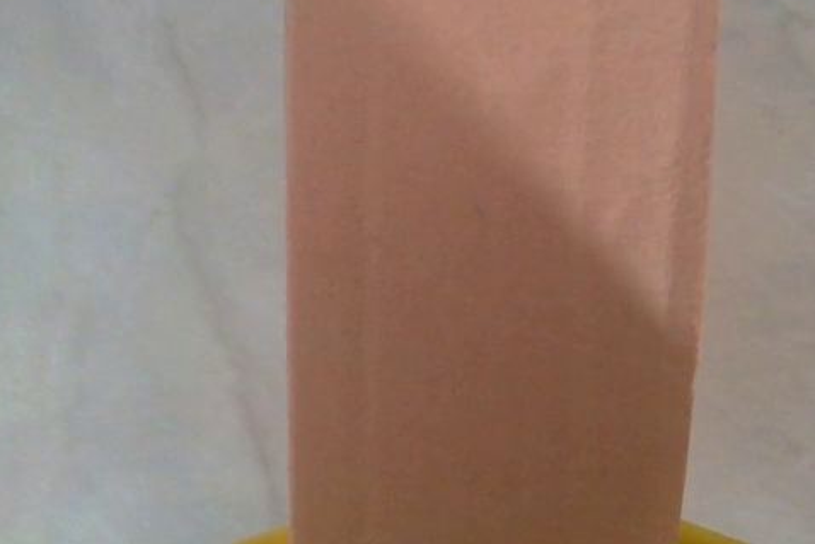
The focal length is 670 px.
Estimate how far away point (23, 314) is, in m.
0.293
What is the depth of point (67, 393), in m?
0.282
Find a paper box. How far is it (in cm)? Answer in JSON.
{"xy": [495, 318], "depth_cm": 6.5}
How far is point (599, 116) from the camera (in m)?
0.062
